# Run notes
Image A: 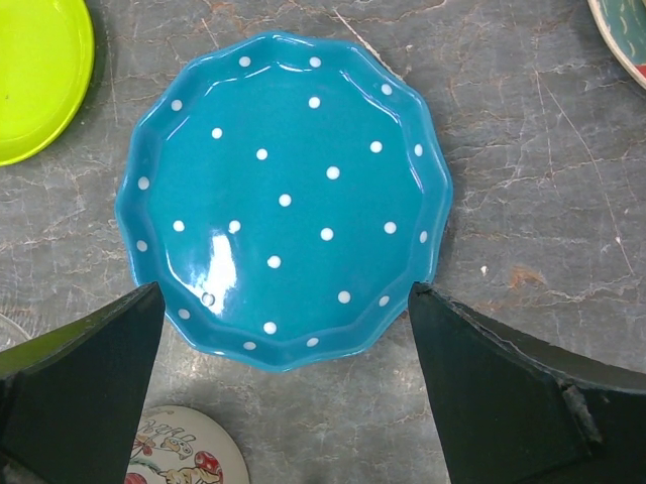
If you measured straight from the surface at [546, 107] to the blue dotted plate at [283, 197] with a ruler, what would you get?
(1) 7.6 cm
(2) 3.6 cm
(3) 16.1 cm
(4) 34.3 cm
3
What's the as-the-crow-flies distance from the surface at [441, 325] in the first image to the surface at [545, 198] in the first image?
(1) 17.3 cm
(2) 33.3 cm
1
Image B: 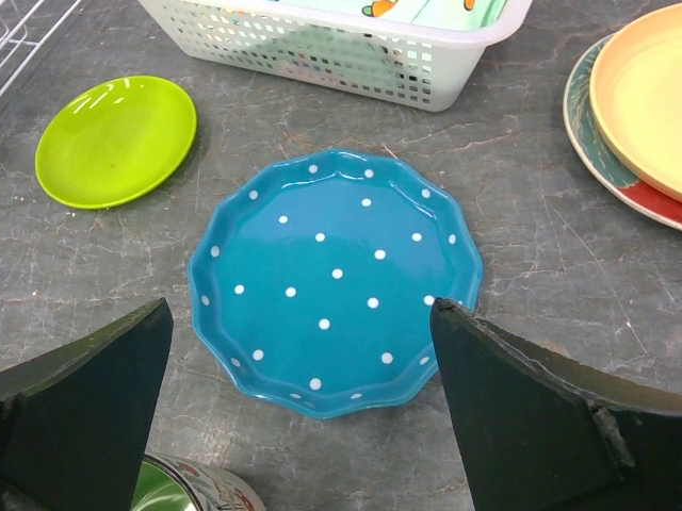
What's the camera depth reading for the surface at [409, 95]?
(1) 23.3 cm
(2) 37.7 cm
2
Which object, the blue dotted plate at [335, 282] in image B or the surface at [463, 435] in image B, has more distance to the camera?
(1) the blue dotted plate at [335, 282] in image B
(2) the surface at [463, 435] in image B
1
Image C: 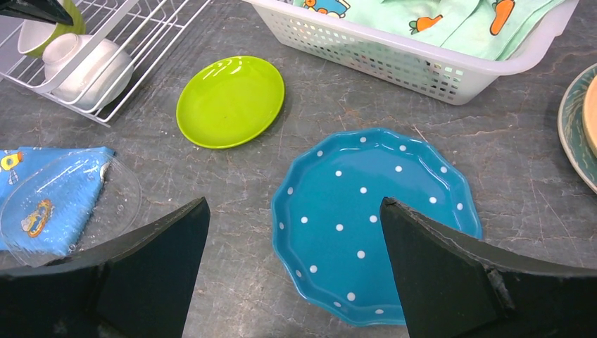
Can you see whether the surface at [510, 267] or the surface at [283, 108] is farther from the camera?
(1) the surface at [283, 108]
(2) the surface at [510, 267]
1
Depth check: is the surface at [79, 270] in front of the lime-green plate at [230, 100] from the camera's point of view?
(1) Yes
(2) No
1
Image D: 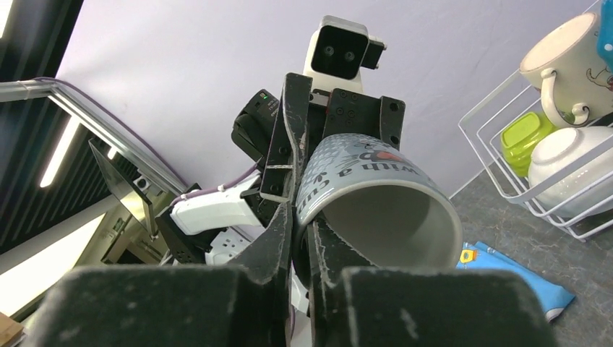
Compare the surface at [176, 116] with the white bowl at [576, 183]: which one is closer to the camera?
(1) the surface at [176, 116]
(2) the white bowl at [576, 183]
2
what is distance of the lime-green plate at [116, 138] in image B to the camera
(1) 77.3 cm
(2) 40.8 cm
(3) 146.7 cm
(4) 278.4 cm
2
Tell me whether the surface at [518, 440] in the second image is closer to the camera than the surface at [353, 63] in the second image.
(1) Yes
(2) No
1
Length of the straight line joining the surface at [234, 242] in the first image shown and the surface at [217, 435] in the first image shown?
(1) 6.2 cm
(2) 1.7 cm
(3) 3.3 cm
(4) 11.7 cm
4
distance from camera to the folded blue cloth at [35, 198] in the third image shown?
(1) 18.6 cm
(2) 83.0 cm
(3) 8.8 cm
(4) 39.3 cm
4
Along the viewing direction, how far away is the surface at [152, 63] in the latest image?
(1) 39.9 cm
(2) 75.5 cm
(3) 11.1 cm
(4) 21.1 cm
2
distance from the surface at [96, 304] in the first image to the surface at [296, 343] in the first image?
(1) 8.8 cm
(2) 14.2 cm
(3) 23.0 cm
2
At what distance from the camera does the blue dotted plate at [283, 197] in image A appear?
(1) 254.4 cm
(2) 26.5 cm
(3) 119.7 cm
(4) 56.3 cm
2
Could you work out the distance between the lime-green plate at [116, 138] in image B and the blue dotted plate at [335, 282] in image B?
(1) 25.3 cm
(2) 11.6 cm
1
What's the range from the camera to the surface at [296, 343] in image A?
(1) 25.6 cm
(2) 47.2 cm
1
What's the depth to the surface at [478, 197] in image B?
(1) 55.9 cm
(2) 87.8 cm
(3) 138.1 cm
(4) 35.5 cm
4
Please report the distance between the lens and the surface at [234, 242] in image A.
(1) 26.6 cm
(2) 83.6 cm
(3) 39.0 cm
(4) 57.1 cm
1
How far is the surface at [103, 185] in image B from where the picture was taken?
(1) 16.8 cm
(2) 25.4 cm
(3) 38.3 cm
3
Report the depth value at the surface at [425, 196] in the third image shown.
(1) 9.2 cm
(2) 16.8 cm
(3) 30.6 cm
3
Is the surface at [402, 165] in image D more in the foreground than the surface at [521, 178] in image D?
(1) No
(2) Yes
2
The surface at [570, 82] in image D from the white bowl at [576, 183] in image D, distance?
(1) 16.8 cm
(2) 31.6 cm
1
